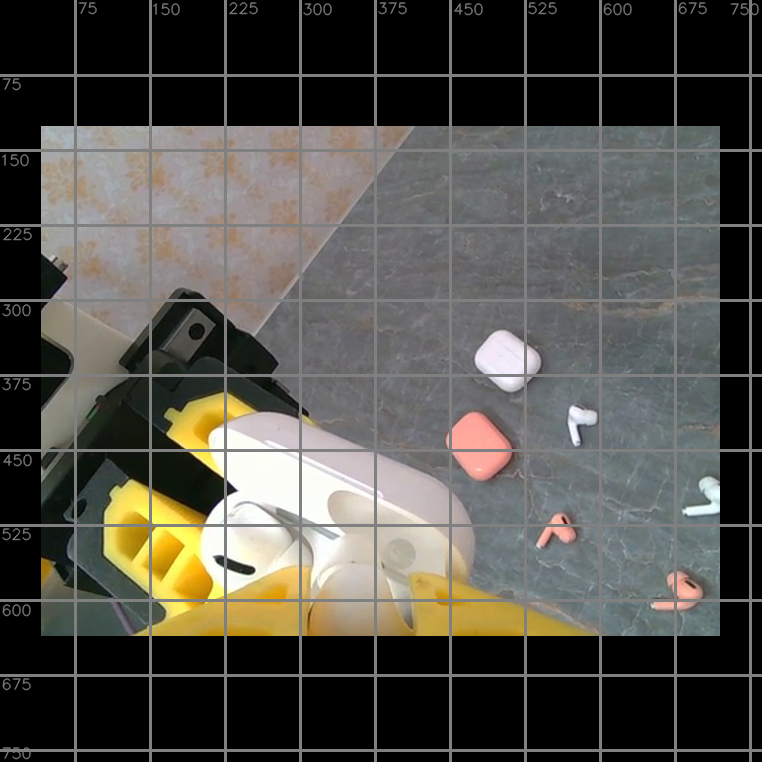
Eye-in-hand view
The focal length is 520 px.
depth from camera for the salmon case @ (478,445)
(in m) 0.451 m
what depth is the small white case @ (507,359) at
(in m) 0.466 m
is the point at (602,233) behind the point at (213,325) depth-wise yes
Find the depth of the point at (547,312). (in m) 0.486 m
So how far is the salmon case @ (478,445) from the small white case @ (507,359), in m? 0.082 m
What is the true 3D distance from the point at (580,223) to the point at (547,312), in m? 0.097 m
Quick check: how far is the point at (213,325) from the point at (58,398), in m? 0.054 m
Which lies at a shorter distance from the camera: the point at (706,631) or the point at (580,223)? the point at (706,631)
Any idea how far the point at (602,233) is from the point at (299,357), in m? 0.377 m
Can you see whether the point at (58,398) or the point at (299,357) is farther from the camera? the point at (299,357)
